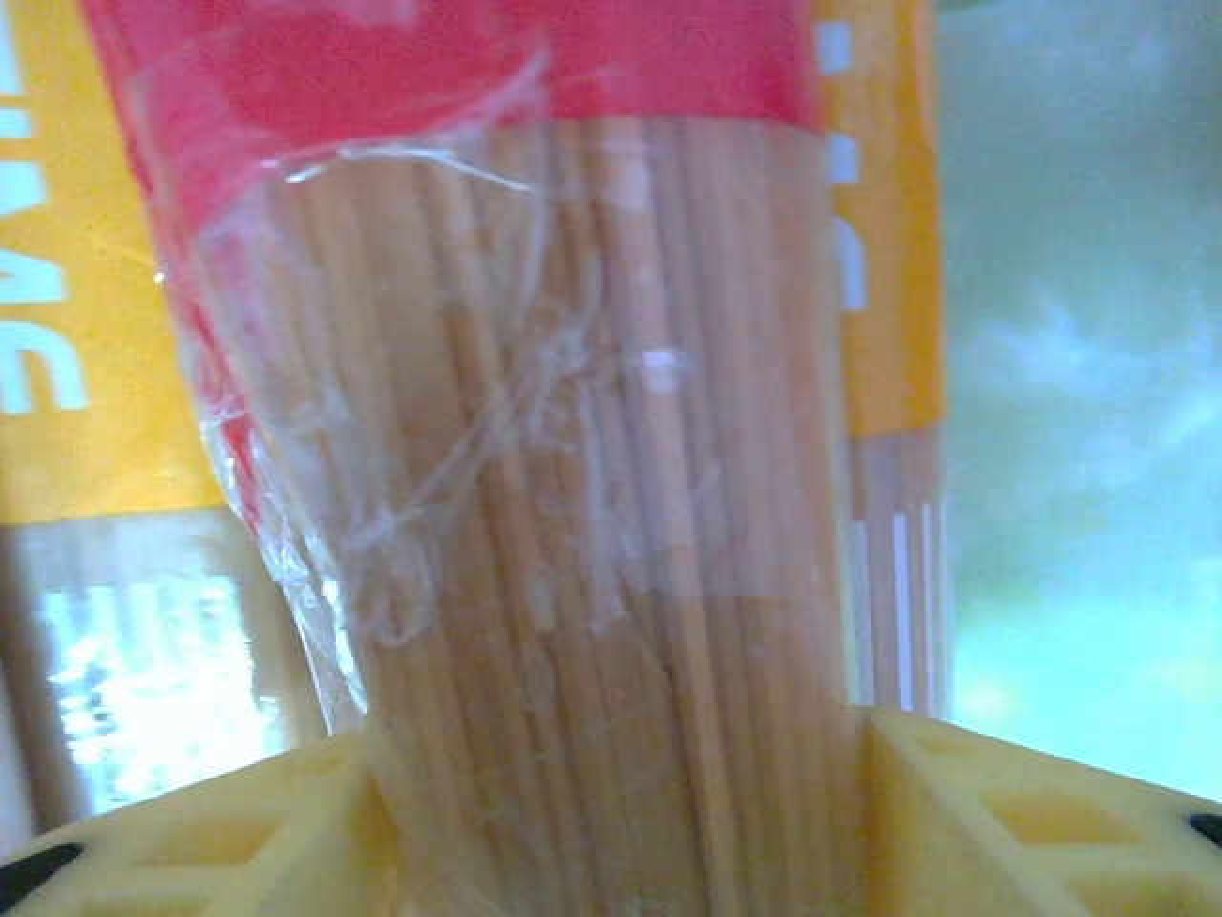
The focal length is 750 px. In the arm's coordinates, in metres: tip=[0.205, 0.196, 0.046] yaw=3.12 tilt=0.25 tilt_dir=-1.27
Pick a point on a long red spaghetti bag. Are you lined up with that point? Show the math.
Long red spaghetti bag: pixel (499, 253)
Spot straight below the gripper: (630, 751)
Error right in the image ≈ -0.010 m
Error up in the image ≈ 0.059 m
Image right, in the arm's axes = (cos(yaw), sin(yaw)) = (cos(3.12), sin(3.12)) = (-1.000, 0.022)
Image up, in the arm's axes = (-sin(yaw), cos(yaw)) = (-0.022, -1.000)
Move = error right × image right + error up × image up = -0.010 × (-1.000, 0.022) + 0.059 × (-0.022, -1.000) = (0.009, -0.059) m
Target = tip + move = (0.205, 0.196) + (0.009, -0.059) = (0.214, 0.137) m
Distance to move = √(0.009² + (-0.059)²) = 0.060 m
Lined up (within 0.02 m)? 0.060 ≥ 0.02, so no
